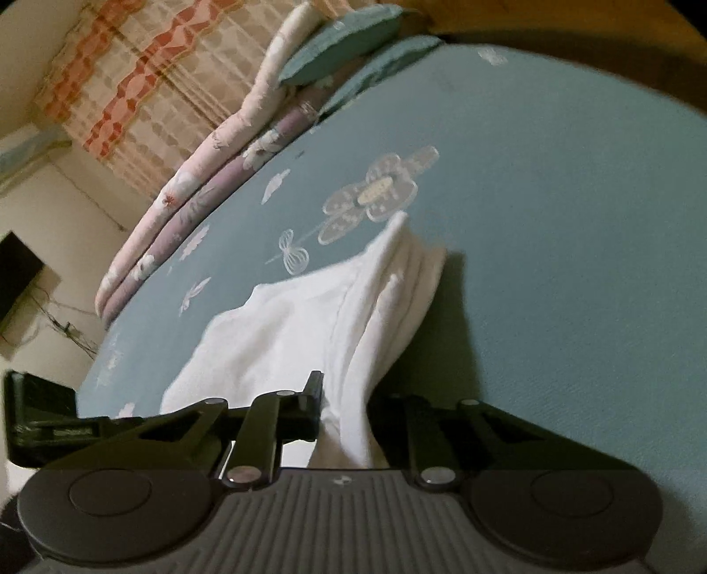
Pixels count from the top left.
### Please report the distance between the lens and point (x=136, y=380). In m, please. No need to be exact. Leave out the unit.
0.54

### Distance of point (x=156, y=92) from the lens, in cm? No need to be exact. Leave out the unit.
185

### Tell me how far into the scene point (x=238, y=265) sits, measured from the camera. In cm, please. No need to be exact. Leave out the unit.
48

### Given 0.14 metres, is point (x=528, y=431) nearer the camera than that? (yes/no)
Yes.

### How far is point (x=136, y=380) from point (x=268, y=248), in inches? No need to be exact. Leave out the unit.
15

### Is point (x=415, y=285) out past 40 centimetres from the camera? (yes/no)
No.

